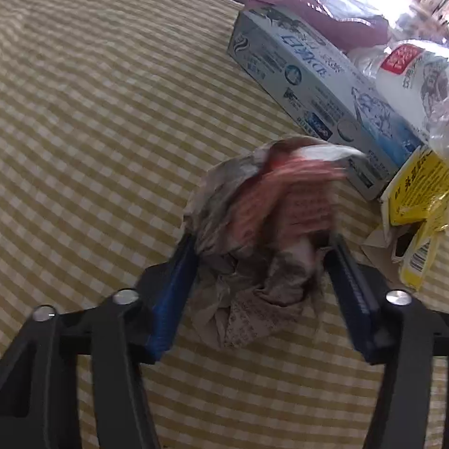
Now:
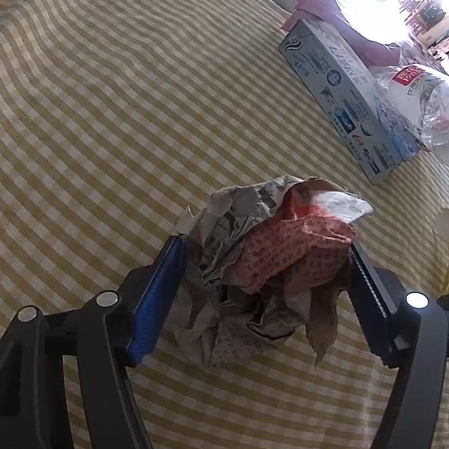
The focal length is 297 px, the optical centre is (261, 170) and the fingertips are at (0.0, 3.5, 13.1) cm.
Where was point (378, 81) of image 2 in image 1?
[362, 68]
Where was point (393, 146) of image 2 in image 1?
[384, 151]
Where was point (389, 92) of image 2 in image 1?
[377, 83]
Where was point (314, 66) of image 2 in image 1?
[268, 65]
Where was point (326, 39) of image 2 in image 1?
[279, 28]
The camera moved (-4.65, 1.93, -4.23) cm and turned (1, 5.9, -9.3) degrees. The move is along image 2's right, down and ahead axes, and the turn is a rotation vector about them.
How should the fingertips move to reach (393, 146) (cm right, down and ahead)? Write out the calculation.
In image 1: (384, 151)
Lens distortion: too large to triangulate
Estimated depth ≈ 20.5 cm
Right of the camera ≈ 9.9 cm
Down from the camera ≈ -1.8 cm
From the fingertips = (right, down, depth) - fingertips = (9.9, -1.8, 20.5) - (0.0, 3.5, 13.1) = (9.9, -5.3, 7.4) cm
Would the fingertips close on that exact spot? no
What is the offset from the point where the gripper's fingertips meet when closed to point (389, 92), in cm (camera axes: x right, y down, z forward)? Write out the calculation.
In image 1: (377, 83)
Lens distortion: too large to triangulate
Estimated depth ≈ 21.5 cm
Right of the camera ≈ 10.2 cm
Down from the camera ≈ -6.2 cm
From the fingertips = (right, down, depth) - fingertips = (10.2, -6.2, 21.5) - (0.0, 3.5, 13.1) = (10.2, -9.7, 8.4) cm
Would the fingertips close on that exact spot? no
